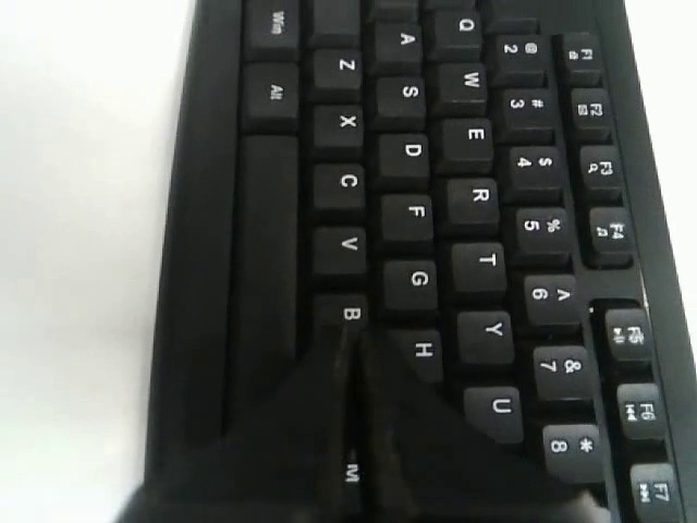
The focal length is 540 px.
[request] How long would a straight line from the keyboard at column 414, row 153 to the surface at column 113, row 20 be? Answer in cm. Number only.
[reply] 11.3
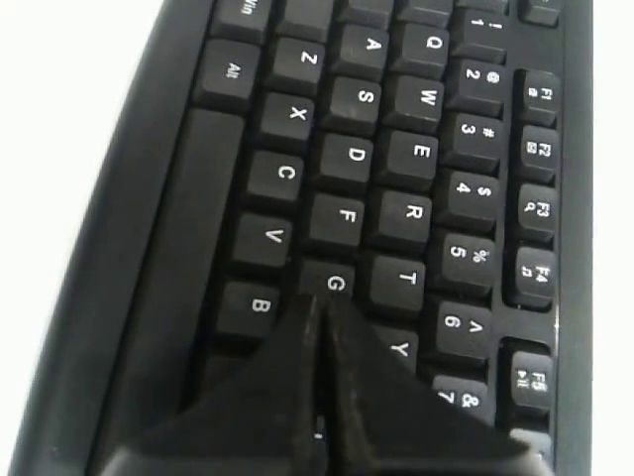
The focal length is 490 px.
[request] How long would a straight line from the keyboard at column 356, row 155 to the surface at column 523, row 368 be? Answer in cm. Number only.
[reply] 7.2
